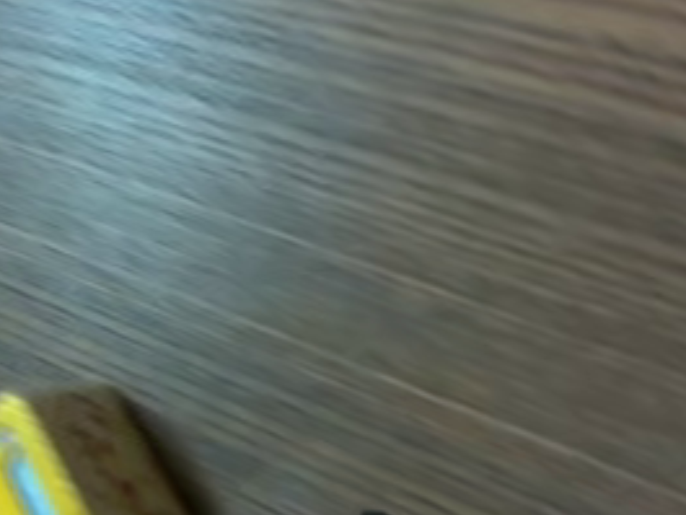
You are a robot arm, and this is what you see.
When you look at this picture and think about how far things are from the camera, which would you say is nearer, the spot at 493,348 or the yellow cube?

The yellow cube

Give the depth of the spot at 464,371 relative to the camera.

About 0.129 metres

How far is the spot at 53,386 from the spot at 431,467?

About 0.063 metres

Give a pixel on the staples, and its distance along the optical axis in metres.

Not in the image

